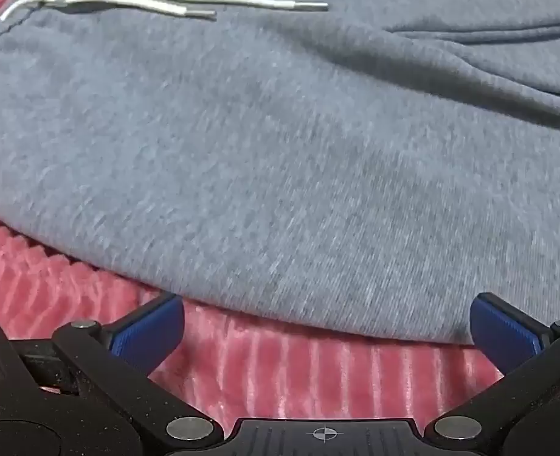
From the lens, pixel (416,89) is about 23cm away.
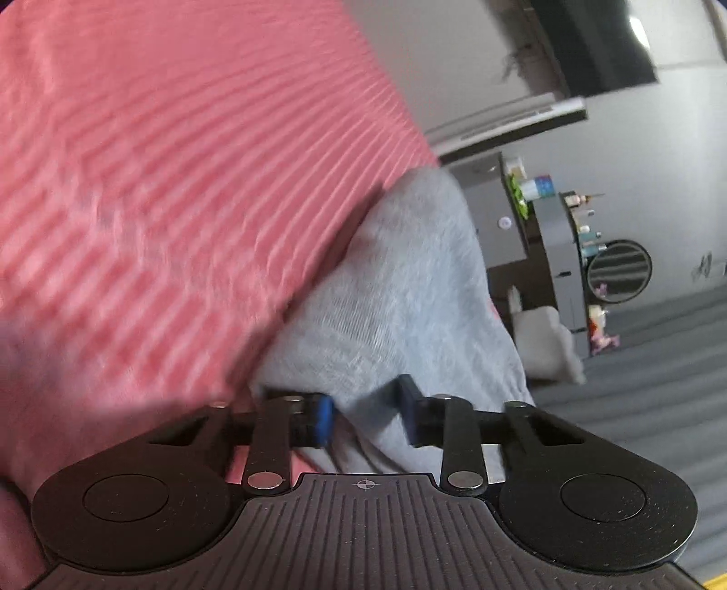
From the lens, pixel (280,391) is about 13cm away.
